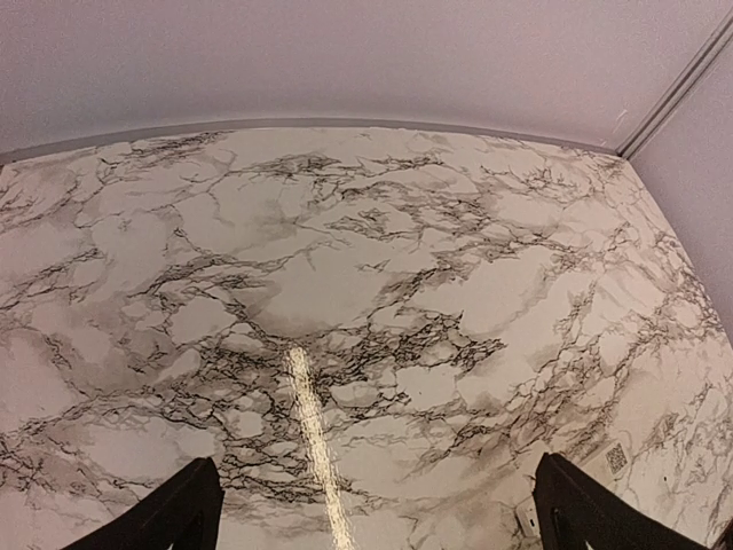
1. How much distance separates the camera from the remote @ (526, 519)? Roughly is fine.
29 cm
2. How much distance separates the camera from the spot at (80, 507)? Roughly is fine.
20 cm
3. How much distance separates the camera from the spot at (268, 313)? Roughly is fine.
33 cm
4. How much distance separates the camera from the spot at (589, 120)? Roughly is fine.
64 cm
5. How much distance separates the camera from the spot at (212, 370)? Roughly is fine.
29 cm
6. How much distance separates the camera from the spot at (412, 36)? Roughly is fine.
42 cm
